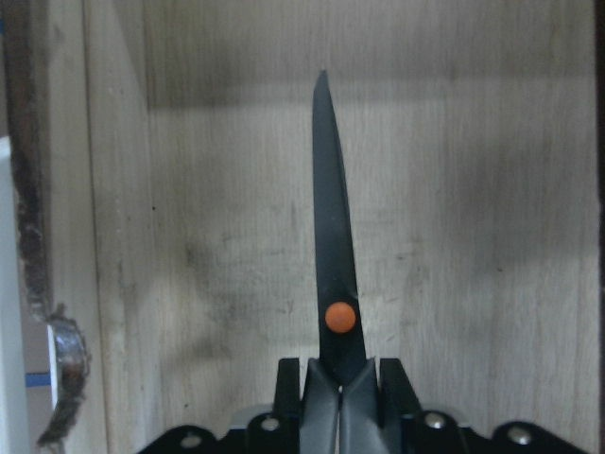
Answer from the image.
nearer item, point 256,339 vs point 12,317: point 12,317
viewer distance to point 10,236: 0.17 meters
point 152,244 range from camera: 0.20 meters
